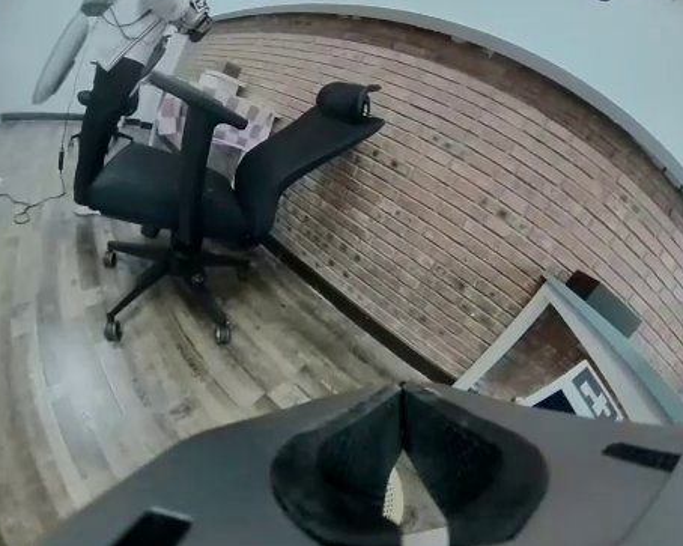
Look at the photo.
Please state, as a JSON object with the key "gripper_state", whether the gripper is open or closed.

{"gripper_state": "closed"}

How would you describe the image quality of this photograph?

The image is somewhat soft and shows strong wide-angle distortion.

how far apart the spot at pixel (297, 303) and the brick wall at pixel (516, 190)
A rough figure will do. Use a full sentence.

The distance from the spot at pixel (297, 303) to the brick wall at pixel (516, 190) is 1112 mm.

Find which of the spot at pixel (300, 205) and the black office chair at pixel (200, 190) lies farther from the camera. Use a full sentence.

From the camera's viewpoint, the farther of the spot at pixel (300, 205) and the black office chair at pixel (200, 190) is the spot at pixel (300, 205).

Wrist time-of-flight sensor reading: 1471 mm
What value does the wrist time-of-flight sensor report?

The wrist time-of-flight sensor reports 1471 mm.

In this picture, how far from the camera is the brick wall at pixel (516, 190)? A rough figure will do. Use a full sentence.

The camera is separated from the brick wall at pixel (516, 190) by 674 mm.

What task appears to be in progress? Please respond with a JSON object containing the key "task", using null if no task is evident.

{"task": null}

